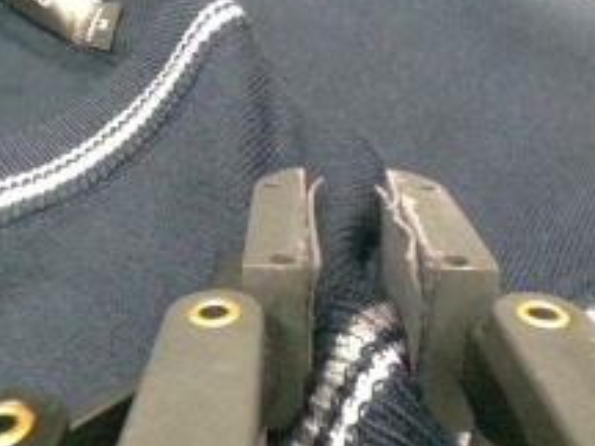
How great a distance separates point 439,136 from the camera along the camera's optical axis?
179 mm

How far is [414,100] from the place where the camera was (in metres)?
0.188

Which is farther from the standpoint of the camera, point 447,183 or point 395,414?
point 447,183

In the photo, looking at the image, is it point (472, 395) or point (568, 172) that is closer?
point (472, 395)

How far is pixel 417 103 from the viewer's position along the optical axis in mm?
187

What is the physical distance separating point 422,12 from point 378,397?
0.521 ft

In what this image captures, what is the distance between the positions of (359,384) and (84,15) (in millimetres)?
151

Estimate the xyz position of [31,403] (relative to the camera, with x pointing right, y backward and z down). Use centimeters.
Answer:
(-2.7, -6.0, 1.8)

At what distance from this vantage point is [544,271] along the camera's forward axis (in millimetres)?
141

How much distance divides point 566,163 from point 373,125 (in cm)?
5.6

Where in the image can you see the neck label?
[56, 1]

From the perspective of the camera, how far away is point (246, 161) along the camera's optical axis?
13.2 centimetres

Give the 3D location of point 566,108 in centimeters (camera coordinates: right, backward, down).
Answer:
(8.1, -18.0, -3.5)

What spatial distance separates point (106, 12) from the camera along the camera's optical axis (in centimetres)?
18.4

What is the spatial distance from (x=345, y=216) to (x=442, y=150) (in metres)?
0.074

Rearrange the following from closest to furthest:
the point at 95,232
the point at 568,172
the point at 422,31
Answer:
the point at 95,232, the point at 568,172, the point at 422,31

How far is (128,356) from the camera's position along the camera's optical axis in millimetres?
108

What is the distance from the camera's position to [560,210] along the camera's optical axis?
0.158 metres
